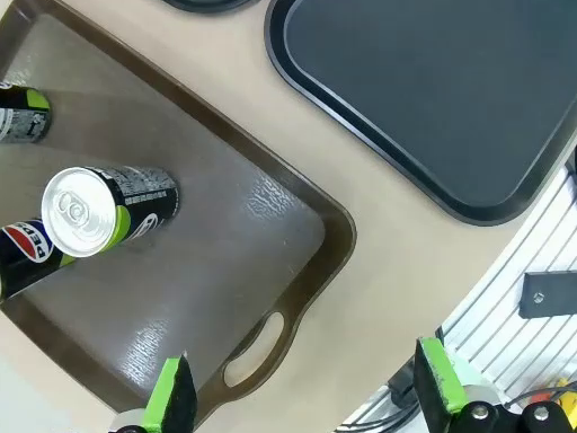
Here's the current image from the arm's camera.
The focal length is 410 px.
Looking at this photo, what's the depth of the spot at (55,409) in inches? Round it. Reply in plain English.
Roughly 14 in.
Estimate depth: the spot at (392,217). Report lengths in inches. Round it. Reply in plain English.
13 in.
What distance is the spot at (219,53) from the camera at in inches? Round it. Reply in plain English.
I'd say 12 in.
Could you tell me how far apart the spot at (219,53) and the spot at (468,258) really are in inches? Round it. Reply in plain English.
About 11 in, straight-line.
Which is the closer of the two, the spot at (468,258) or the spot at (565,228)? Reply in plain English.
I'd say the spot at (468,258).
